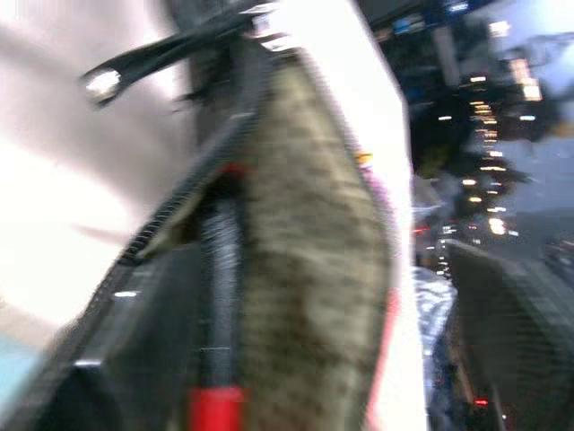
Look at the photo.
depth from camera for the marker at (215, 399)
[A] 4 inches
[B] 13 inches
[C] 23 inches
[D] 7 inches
[A] 4 inches
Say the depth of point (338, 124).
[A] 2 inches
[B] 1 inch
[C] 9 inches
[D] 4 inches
[D] 4 inches
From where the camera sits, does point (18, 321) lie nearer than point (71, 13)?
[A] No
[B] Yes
[B] Yes
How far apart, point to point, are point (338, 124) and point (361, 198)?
1 inch
